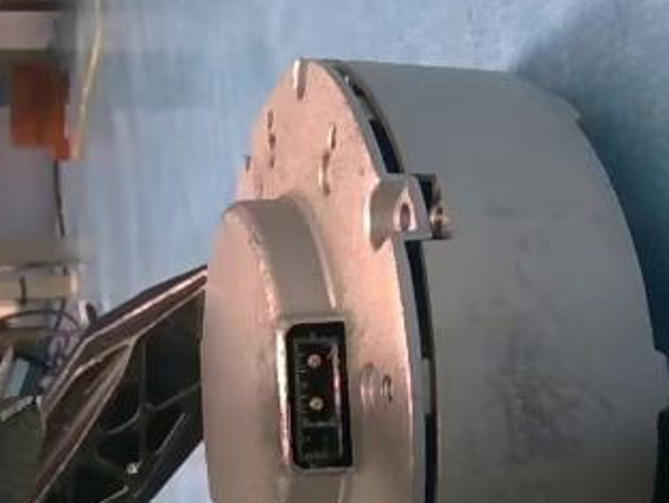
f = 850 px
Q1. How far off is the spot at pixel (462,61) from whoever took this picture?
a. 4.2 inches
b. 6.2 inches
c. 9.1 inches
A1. b.

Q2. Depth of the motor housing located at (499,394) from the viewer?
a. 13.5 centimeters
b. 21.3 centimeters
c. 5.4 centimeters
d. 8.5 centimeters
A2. d.

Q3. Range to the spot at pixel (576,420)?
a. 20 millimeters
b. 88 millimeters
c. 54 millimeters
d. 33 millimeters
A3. b.

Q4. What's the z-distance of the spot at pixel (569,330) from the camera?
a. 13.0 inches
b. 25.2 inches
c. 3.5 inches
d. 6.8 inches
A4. c.

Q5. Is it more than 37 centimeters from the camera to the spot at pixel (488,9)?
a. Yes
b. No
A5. b.

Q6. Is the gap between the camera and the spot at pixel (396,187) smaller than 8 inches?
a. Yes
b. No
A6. a.

